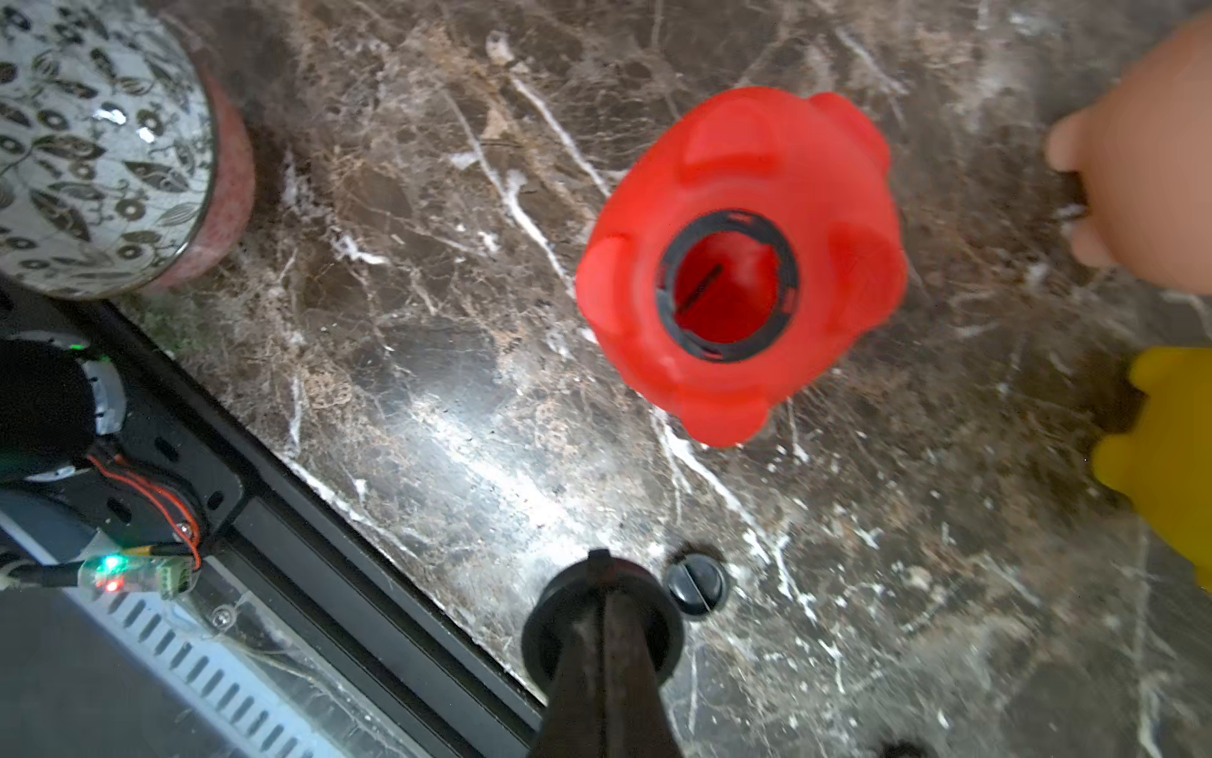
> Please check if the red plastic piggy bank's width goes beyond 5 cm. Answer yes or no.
Yes.
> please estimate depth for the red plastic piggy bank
About 14.3 cm.
